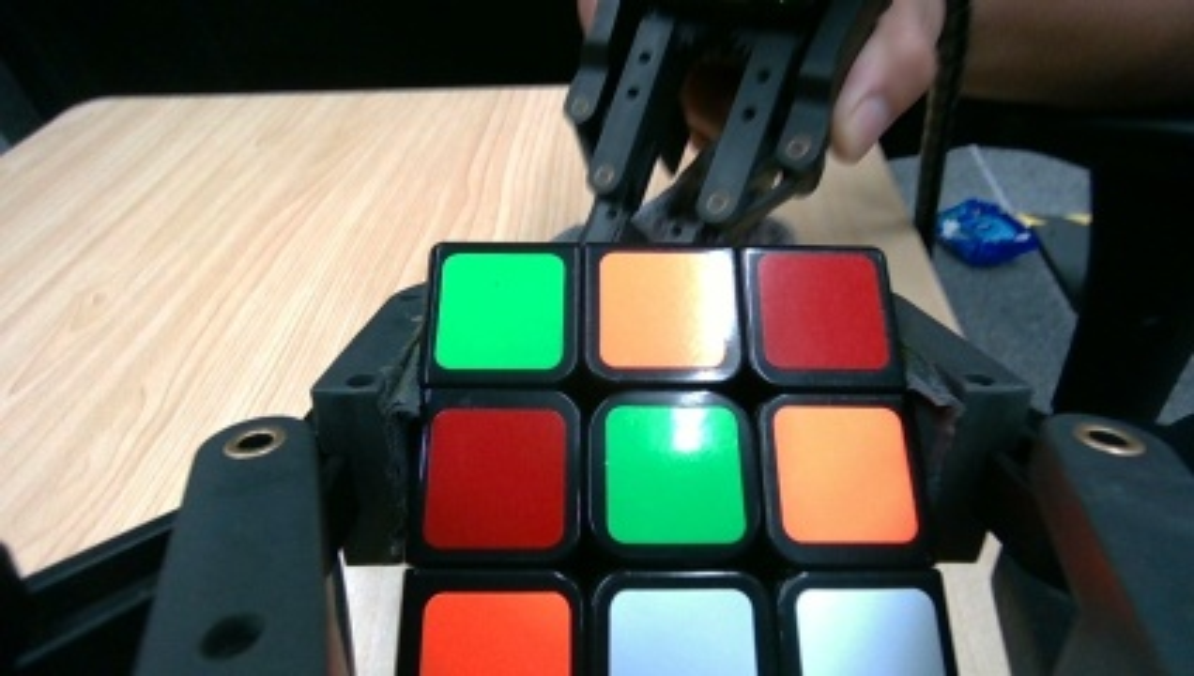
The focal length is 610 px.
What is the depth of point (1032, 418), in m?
0.077
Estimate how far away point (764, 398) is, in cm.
8.2
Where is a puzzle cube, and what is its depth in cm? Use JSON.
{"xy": [674, 471], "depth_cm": 7.7}
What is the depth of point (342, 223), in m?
0.347
